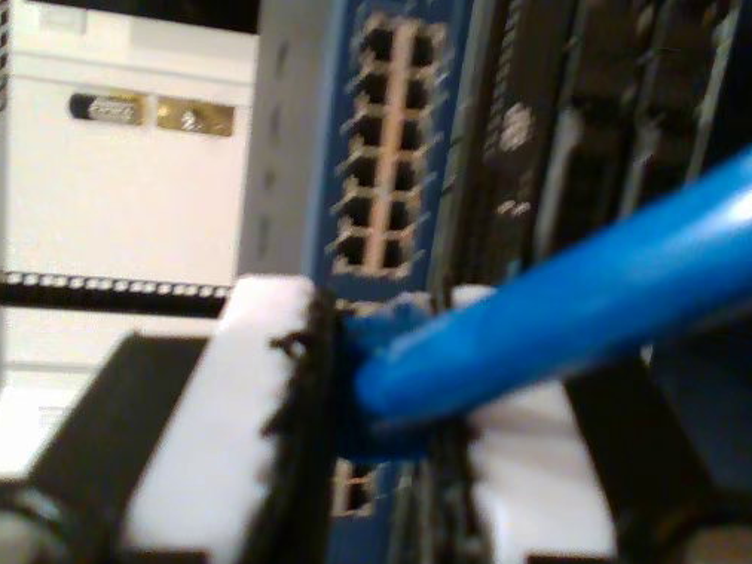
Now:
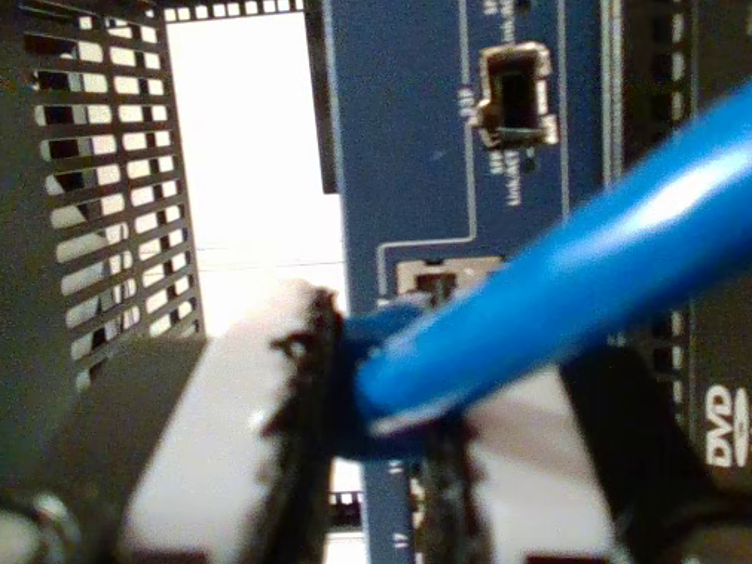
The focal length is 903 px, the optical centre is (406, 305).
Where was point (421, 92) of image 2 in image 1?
out of view
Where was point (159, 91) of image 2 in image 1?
out of view
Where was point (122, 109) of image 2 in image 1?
out of view
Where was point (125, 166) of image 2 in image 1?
out of view
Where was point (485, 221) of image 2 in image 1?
out of view
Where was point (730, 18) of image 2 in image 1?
out of view
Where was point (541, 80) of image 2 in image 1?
out of view
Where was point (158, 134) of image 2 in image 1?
out of view
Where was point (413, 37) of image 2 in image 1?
out of view
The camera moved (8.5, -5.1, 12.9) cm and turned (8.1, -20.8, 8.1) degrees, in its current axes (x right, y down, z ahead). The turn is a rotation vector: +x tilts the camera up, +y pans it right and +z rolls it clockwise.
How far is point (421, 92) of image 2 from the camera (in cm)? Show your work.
In image 1: out of view, so can't triangulate
Estimated depth ≈ 14.7 cm
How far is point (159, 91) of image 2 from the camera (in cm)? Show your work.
In image 1: out of view, so can't triangulate
Estimated depth ≈ 51.3 cm
